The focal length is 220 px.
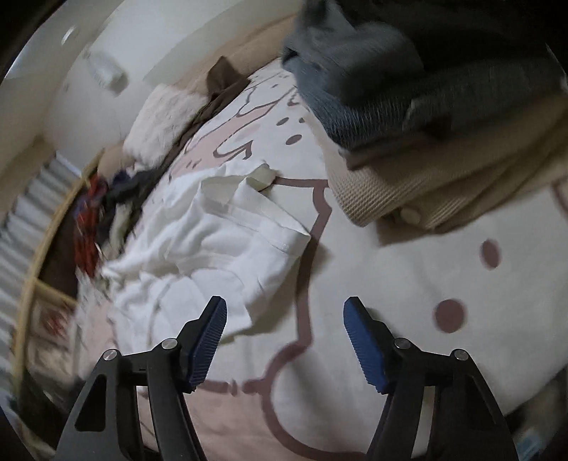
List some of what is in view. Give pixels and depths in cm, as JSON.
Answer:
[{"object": "shirt", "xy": [227, 231], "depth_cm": 20.8}, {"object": "bedspread", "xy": [408, 301], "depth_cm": 10.7}]

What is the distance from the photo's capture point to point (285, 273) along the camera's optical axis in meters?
0.153

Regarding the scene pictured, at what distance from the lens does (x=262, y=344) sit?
0.476 ft

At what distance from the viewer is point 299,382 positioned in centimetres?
11.6

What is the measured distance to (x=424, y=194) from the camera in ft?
0.364

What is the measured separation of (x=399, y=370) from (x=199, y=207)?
22.6 centimetres

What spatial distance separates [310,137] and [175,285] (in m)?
0.252

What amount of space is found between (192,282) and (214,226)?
7.3cm

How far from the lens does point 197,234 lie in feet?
0.728

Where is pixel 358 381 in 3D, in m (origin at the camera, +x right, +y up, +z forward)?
(0.040, -0.075, 0.099)

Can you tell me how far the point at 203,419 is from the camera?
13.3 centimetres

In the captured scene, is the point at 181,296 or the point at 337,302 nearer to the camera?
the point at 337,302

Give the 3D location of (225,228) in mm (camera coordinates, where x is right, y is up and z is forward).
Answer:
(-60, 16, 211)

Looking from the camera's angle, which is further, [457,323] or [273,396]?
[273,396]

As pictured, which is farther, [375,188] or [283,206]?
[283,206]

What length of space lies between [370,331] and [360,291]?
0.048 meters

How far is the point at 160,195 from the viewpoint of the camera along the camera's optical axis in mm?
530

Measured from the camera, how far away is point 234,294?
0.597ft
